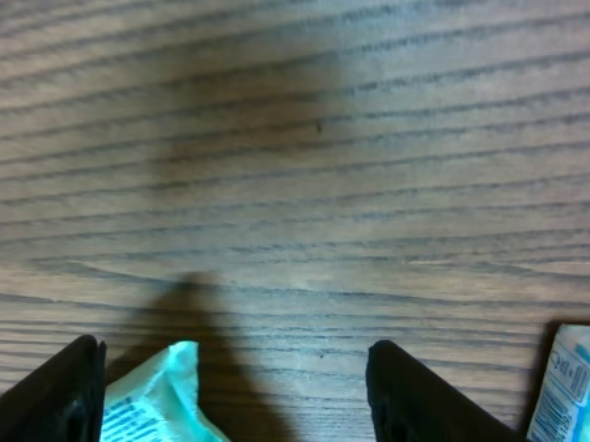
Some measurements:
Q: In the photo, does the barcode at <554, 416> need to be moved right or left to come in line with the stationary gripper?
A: left
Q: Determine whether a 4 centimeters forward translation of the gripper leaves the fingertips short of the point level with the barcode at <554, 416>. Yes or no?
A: No
